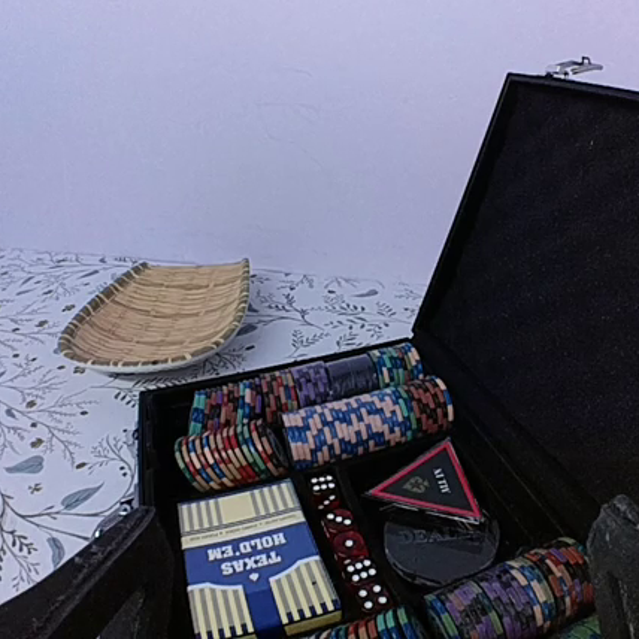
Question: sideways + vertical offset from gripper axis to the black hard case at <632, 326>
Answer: Right 0.120 m; down 0.026 m.

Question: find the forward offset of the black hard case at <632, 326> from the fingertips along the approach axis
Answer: 0.124 m.

